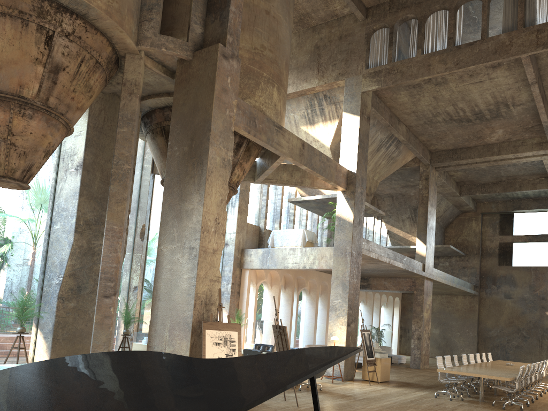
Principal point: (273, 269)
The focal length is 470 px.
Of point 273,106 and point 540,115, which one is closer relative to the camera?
point 273,106

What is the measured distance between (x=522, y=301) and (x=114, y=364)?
93.3 ft

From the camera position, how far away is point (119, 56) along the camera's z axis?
29.2ft

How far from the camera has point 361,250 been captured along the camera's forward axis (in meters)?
14.5

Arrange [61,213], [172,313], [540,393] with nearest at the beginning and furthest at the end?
[172,313] < [61,213] < [540,393]

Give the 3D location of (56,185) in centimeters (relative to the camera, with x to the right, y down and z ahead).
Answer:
(-491, -189, 1063)

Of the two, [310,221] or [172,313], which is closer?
[172,313]

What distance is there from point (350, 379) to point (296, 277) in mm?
6301

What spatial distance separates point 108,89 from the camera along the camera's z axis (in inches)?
405

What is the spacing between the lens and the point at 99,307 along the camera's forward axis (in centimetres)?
827

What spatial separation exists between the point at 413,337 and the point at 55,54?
16.7 m

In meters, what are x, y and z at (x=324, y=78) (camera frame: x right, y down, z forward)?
(1.65, -6.23, 15.37)

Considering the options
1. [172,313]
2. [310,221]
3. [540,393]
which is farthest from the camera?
[310,221]

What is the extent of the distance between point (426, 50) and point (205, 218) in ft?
31.8

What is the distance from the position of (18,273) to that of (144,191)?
34.9m

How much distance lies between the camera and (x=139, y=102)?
351 inches

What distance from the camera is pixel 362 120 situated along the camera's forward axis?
14518 mm

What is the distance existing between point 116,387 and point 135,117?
816 cm

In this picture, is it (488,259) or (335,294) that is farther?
(488,259)

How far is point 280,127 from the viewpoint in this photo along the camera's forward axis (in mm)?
11457

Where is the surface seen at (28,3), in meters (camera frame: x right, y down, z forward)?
(-3.78, -4.08, 7.23)

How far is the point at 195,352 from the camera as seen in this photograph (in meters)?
7.95

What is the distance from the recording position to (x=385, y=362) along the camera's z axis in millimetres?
14225
